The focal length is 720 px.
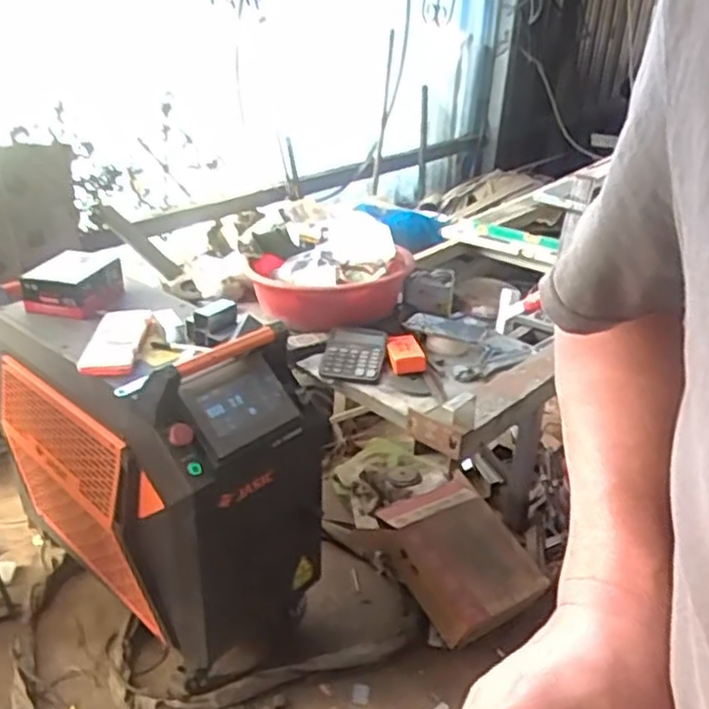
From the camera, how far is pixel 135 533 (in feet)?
4.393

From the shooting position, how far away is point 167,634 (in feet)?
4.706

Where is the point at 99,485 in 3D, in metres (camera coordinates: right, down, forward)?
(-0.489, 0.251, 1.384)

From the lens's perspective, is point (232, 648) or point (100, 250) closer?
point (232, 648)

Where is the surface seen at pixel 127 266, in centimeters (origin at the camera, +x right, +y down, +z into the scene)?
(-73.7, -28.7, 233.9)

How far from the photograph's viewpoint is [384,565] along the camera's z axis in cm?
169.0

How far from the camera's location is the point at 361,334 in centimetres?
144.4

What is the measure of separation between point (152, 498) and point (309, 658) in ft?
1.654

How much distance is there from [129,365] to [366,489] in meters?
0.787

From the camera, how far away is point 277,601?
1531 mm

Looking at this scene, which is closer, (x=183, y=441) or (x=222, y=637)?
(x=183, y=441)

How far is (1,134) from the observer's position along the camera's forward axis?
2.010 meters

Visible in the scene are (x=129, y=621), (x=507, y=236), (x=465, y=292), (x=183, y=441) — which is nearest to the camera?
(x=183, y=441)

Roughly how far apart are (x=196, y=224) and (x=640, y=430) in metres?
2.373

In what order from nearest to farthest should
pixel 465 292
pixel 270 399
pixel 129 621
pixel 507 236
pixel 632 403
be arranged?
pixel 632 403 → pixel 270 399 → pixel 129 621 → pixel 507 236 → pixel 465 292

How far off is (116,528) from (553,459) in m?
1.211

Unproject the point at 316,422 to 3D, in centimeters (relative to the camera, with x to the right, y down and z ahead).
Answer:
(-7.7, 13.6, 144.1)

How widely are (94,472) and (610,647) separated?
123.2 cm

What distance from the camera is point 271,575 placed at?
149.6 cm

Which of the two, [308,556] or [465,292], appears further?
[465,292]

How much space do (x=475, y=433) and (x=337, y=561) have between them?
2.692ft

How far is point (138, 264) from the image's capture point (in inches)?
92.10

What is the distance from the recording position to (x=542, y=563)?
69.29 inches
